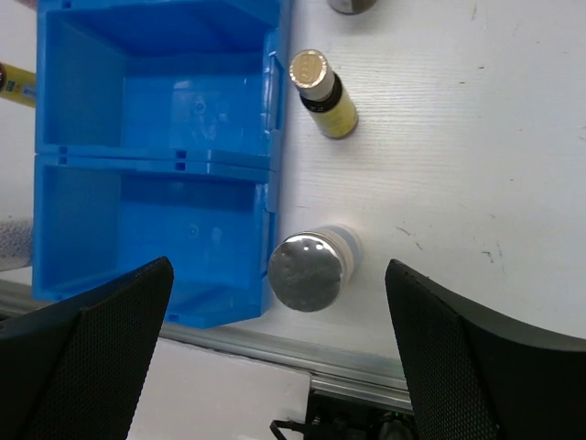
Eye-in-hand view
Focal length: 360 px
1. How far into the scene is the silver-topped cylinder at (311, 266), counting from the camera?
256 millimeters
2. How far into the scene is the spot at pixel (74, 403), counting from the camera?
83 millimeters
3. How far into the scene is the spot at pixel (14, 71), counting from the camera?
394 millimeters
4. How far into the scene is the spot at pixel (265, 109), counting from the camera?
359 millimeters
